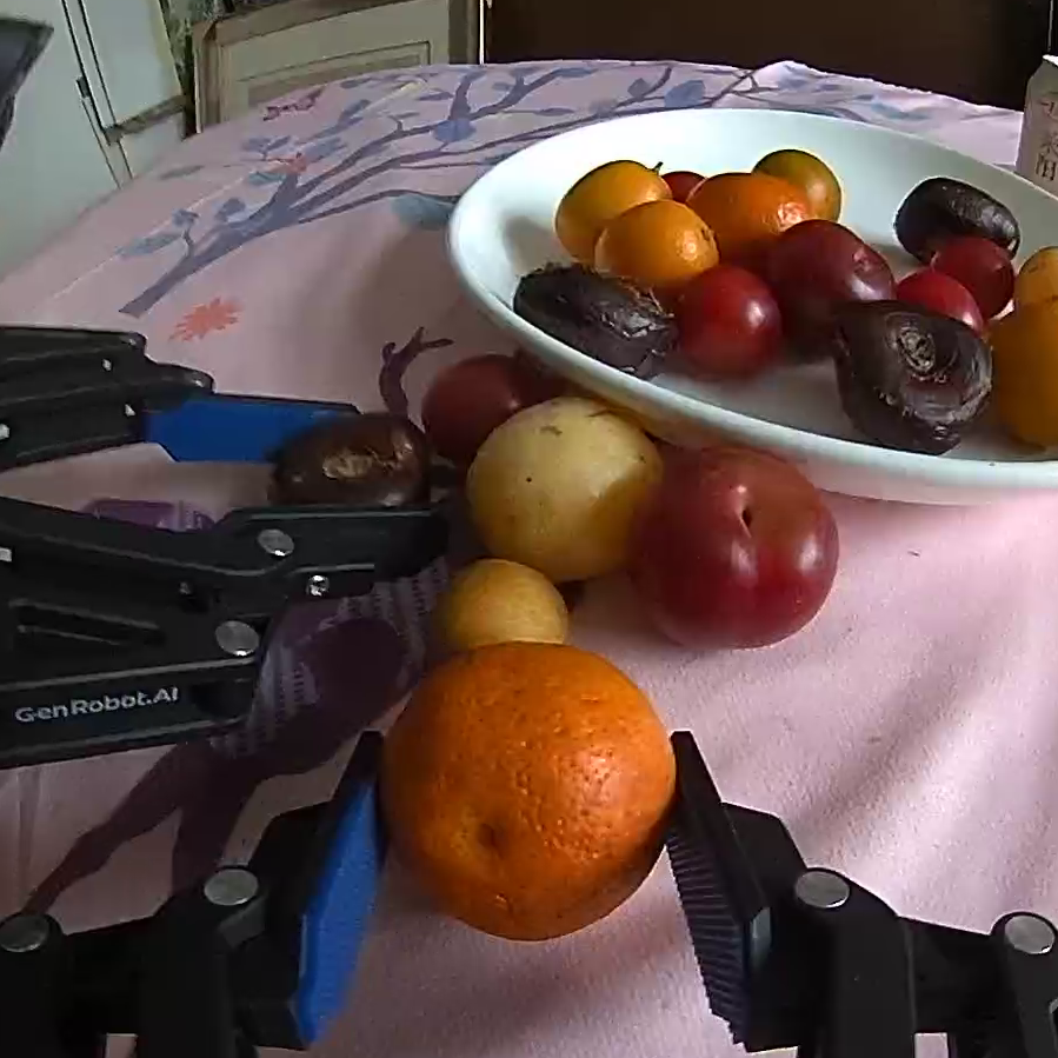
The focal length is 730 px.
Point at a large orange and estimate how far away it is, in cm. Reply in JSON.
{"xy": [527, 772], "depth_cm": 9.5}
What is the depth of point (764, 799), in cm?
12.7
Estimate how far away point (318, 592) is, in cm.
14.0
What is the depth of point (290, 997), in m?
0.062
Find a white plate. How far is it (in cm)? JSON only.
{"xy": [501, 235], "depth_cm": 23.2}
